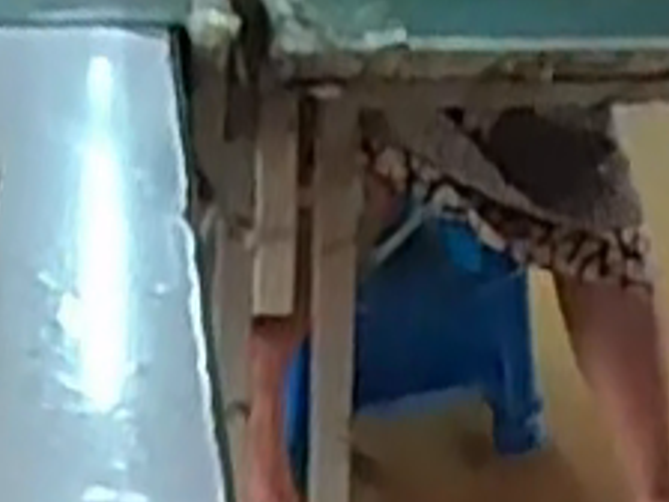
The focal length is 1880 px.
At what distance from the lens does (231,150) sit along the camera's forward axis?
4.928 ft

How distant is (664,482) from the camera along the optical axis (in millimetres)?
2221

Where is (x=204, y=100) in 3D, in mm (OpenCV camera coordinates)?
(-98, -114, 1420)

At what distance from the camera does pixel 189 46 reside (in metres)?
1.373

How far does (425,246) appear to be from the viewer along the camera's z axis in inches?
101.89

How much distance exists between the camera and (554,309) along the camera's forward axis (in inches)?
83.06

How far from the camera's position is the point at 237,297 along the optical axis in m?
1.620

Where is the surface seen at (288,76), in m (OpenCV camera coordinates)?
(-0.035, -0.134, 1.443)

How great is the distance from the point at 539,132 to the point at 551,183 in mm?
100

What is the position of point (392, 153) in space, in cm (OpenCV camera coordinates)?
(5.7, -9.5, 183.5)

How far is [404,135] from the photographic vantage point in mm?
1787

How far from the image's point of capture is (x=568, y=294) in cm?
203.3

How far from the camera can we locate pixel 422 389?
7.564ft
